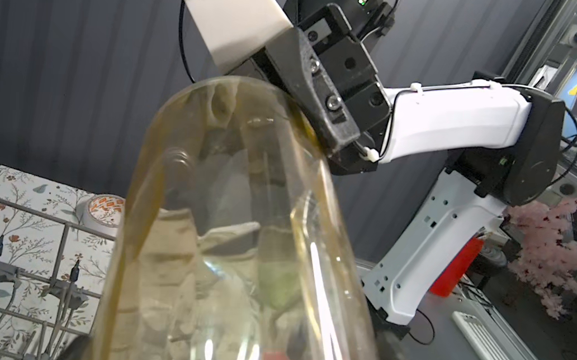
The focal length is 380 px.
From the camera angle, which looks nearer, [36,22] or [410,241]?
[410,241]

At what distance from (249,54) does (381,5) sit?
131 mm

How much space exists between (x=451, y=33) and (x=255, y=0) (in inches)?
25.37

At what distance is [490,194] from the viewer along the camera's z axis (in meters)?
0.47

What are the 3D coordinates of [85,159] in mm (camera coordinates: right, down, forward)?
(-408, -38, 700)

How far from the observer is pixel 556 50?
759mm

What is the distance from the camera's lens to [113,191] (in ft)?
2.44

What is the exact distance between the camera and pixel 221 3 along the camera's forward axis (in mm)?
185

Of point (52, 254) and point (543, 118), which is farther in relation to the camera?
point (52, 254)

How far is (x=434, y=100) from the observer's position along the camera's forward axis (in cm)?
37.8

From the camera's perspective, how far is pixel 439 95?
38.5cm

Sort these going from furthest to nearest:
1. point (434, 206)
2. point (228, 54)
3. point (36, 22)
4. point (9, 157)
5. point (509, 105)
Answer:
point (9, 157) → point (36, 22) → point (434, 206) → point (509, 105) → point (228, 54)

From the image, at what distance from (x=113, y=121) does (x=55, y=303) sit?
1.076ft

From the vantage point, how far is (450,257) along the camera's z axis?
0.50 metres

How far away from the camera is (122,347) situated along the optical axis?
7.4 cm

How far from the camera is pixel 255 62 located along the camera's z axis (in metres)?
0.20

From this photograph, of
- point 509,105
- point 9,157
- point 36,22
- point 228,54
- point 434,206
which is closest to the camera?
point 228,54

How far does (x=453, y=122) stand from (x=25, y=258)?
0.57 m

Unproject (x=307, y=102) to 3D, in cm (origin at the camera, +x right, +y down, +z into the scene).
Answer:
(0.8, -3.4, 17.5)

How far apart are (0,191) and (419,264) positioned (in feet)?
2.14

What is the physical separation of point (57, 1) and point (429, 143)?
604mm

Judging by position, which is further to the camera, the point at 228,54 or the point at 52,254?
the point at 52,254

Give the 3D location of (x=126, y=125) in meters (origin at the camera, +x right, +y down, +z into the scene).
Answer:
(-0.316, -0.099, 0.683)
